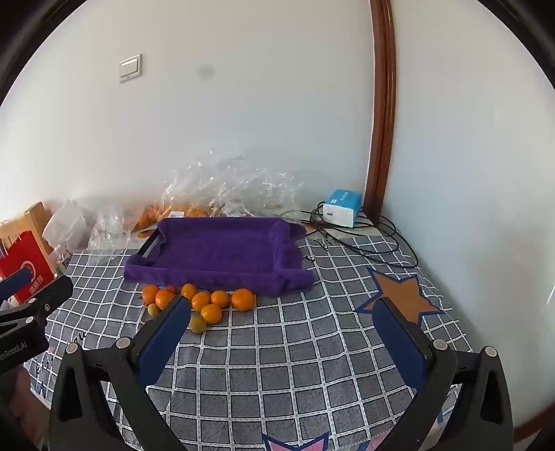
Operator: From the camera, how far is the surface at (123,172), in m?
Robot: Roughly 0.565 m.
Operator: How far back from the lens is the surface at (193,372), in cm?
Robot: Roughly 23.4 cm.
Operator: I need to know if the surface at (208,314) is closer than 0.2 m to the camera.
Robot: No.
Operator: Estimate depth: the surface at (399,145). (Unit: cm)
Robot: Roughly 53.9 cm.
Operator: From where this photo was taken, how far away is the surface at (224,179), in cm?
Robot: Roughly 59.9 cm.
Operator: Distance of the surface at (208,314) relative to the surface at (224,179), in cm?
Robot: Roughly 41.6 cm.
